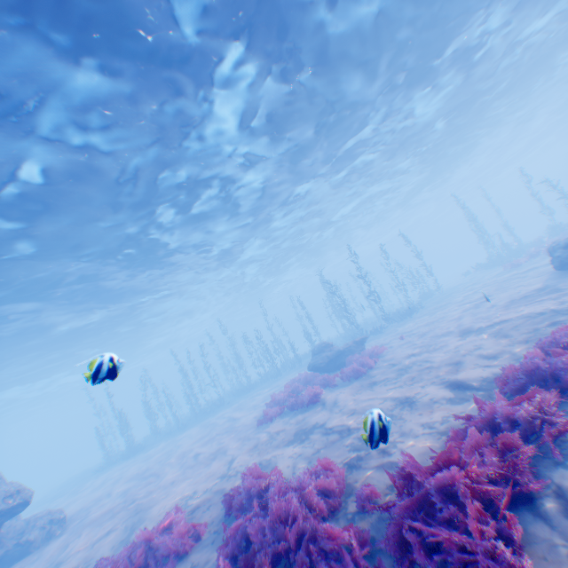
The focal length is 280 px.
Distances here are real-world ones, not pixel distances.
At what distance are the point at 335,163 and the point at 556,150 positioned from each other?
72205mm

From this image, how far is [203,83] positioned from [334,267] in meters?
57.8

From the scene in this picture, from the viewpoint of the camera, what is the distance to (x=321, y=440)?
805 cm

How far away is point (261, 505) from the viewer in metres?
5.36

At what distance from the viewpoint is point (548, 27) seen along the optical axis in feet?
58.1

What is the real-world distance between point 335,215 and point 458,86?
49.7 feet

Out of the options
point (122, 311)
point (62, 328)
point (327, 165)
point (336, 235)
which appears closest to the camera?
point (327, 165)

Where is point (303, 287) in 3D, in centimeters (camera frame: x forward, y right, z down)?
(7419, 522, 104)

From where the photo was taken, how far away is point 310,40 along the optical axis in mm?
11008

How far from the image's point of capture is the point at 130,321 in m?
32.5

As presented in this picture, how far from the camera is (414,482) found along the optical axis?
3.88 metres

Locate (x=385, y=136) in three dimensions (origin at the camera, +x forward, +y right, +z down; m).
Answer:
(20.70, 7.41, -10.77)

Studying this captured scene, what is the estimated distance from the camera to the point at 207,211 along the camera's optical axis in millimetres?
18766

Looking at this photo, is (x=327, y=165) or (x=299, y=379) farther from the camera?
(x=327, y=165)

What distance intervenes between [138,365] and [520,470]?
70881 millimetres

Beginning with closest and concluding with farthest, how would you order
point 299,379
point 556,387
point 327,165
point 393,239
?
point 556,387
point 299,379
point 327,165
point 393,239

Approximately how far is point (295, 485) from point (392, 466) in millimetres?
1834

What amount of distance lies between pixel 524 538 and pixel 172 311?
124 ft

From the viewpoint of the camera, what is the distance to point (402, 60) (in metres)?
14.4

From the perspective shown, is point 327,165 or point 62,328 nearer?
point 327,165

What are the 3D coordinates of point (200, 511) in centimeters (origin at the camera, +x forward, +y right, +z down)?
(749, -221, 601)

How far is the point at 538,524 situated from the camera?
3.05 m

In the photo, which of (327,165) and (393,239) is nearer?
(327,165)
